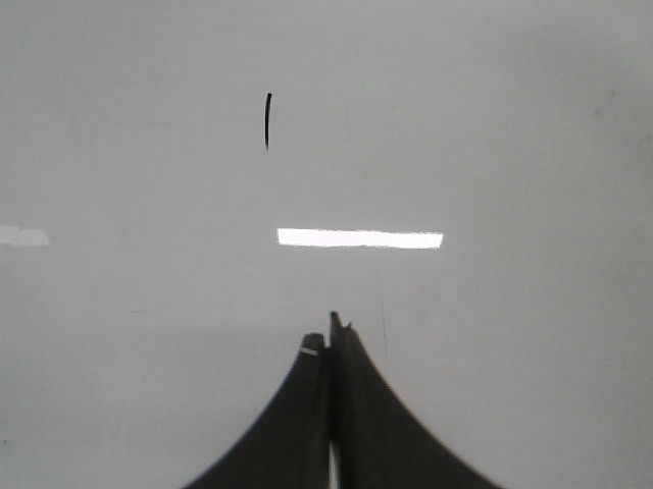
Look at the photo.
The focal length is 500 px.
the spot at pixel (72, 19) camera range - 0.387 m
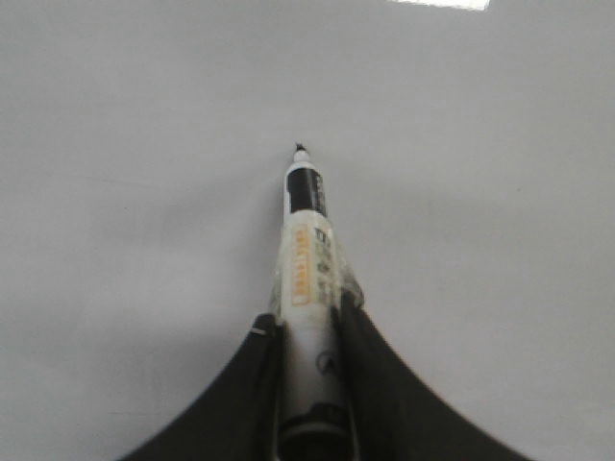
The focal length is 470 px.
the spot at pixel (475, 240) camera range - 0.213 m
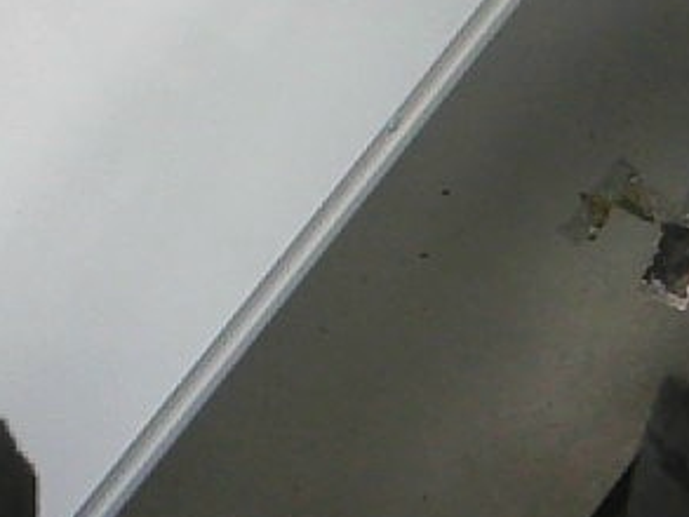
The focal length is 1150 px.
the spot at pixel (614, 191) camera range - 1.120 m
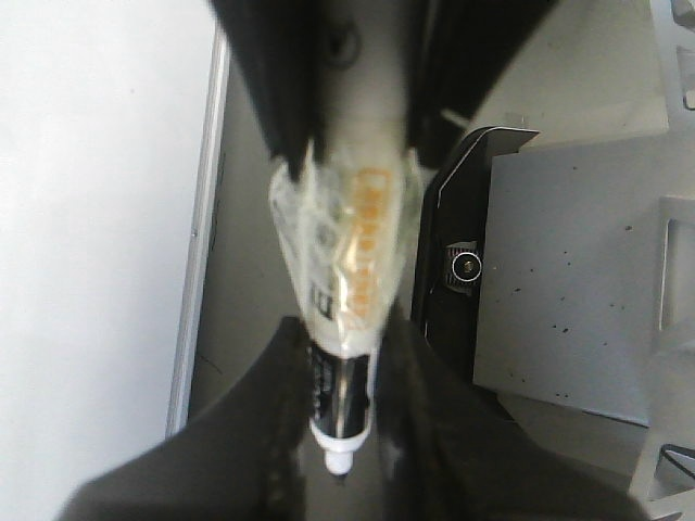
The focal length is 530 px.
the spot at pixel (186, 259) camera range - 0.396 m
